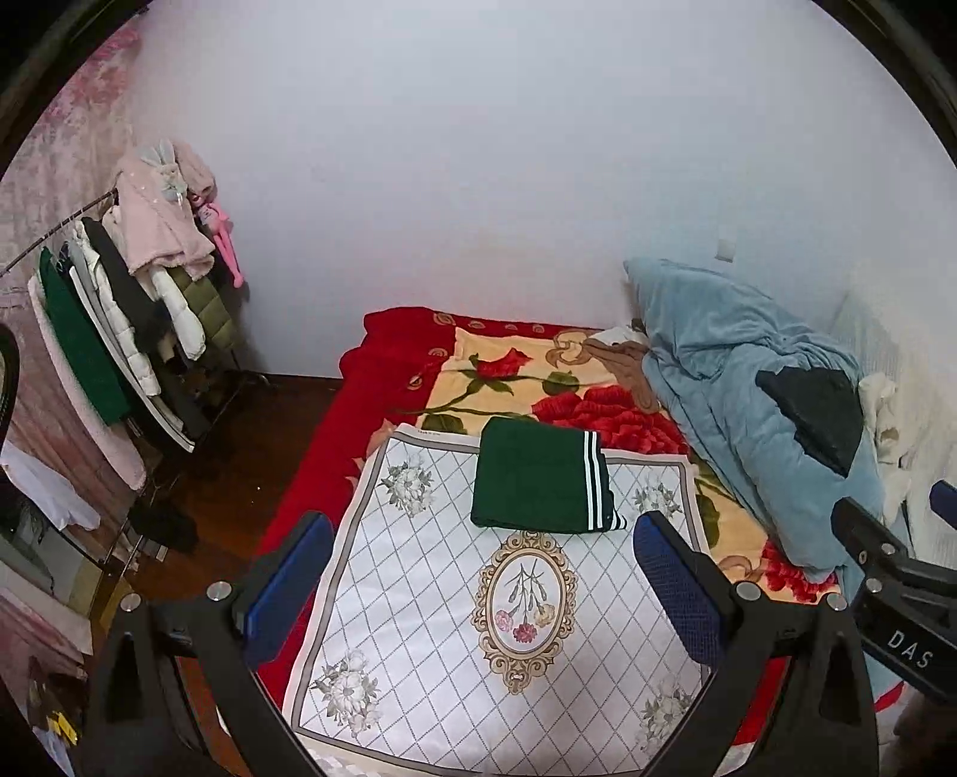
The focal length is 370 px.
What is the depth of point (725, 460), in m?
0.816
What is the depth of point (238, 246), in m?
1.237
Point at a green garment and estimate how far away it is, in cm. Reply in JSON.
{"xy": [542, 485], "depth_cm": 83.4}
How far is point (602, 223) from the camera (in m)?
1.048
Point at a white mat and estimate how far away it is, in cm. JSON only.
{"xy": [419, 598], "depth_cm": 63.6}
